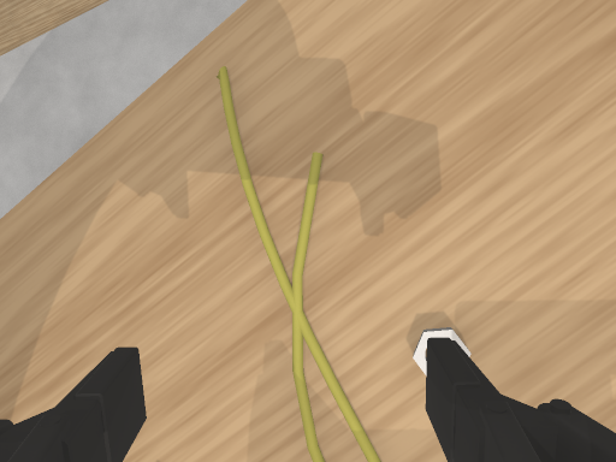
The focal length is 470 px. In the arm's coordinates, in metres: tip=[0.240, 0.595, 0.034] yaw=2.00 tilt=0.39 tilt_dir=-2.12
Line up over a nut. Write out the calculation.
Nut: at (434, 333)
Going straight down, the gripper lands at: (342, 337)
Error right in the image: about 0.052 m
Error up in the image: about 0.003 m
Image right, in the arm's axes = (cos(yaw), sin(yaw)) = (cos(2.00), sin(2.00)) = (-0.416, 0.909)
Image up, in the arm's axes = (-sin(yaw), cos(yaw)) = (-0.909, -0.416)
Move = error right * image right + error up * image up = 0.052 * (-0.416, 0.909) + 0.003 * (-0.909, -0.416) = (-0.024, 0.046) m
New position = tip + move = (0.240, 0.595) + (-0.024, 0.046) = (0.216, 0.641) m
Length of the move = sqrt((-0.024)^2 + 0.046^2) = 0.052 m
Already lined up (within 0.02 m)? 0.052 >= 0.02, so no
